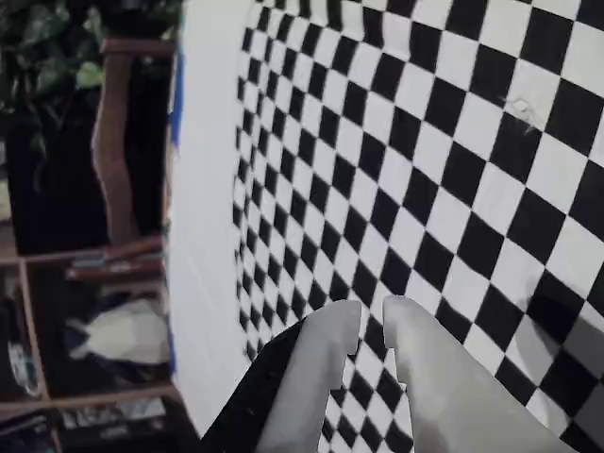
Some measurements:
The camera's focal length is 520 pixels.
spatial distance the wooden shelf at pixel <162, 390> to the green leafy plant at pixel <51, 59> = 91.4 centimeters
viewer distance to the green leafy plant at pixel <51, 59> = 80.9 centimeters
